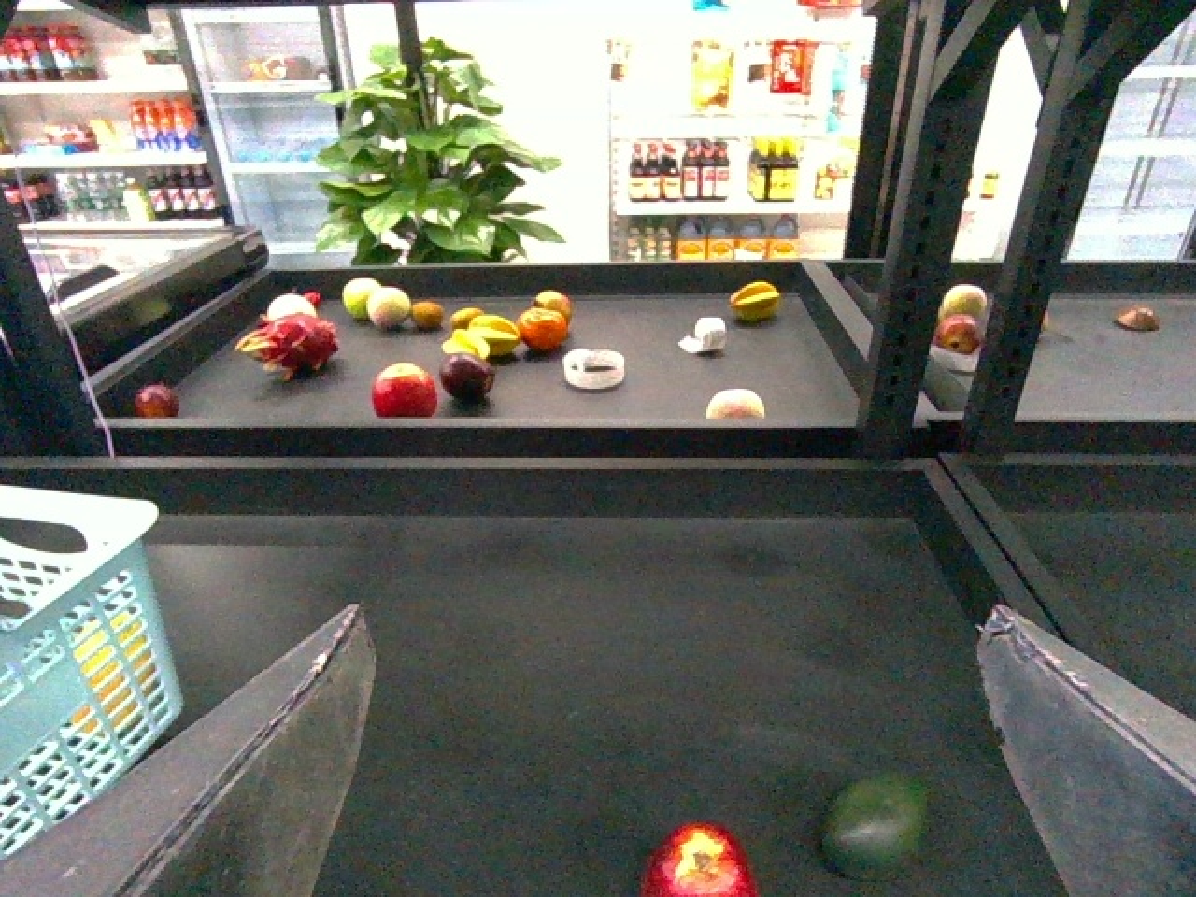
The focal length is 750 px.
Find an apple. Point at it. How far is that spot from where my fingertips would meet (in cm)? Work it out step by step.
Where the fingertips would meet: pixel (657, 624), depth ≈ 10.0 cm
Apple: pixel (697, 862), depth ≈ 44.9 cm
Ahead = object depth - fingertip depth = 44.9 - 10.0 = 34.9 cm
Right of the fingertips ≈ 5.2 cm
Down from the fingertips ≈ 22.4 cm
Total distance = sqrt(ahead^2 + right^2 + down^2) = sqrt(34.9^2 + 5.2^2 + 22.4^2) = 41.8 cm
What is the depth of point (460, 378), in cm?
112.7
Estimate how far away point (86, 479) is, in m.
0.890
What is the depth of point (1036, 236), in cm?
76.1
